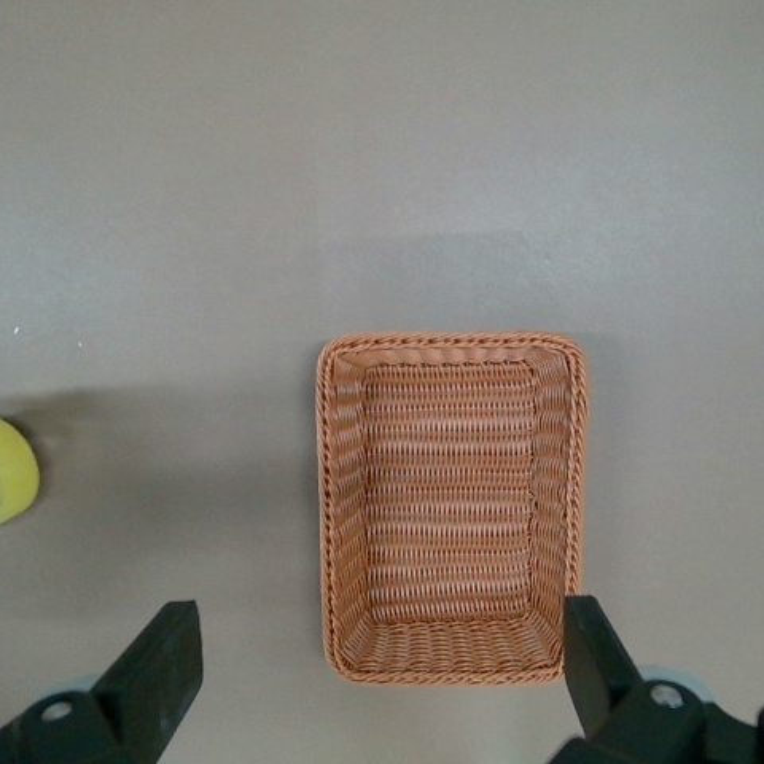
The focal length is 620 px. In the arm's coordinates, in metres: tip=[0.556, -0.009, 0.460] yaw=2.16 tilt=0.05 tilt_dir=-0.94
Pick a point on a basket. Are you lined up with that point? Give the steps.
Basket: pixel (454, 478)
Going straight down, the gripper lands at: (430, 392)
Error right in the picture ≈ 0.022 m
Error up in the picture ≈ -0.086 m
Picture right, in the arm's axes = (cos(yaw), sin(yaw)) = (cos(2.16), sin(2.16)) = (-0.556, 0.831)
Picture up, in the arm's axes = (-sin(yaw), cos(yaw)) = (-0.831, -0.556)
Move = error right × picture right + error up × picture up = 0.022 × (-0.556, 0.831) + (-0.086) × (-0.831, -0.556) = (0.059, 0.066) m
Target = tip + move = (0.556, -0.009) + (0.059, 0.066) = (0.615, 0.057) m
Distance to move = √(0.059² + 0.066²) = 0.089 m
Lined up (within 0.02 m)? 0.089 ≥ 0.02, so no
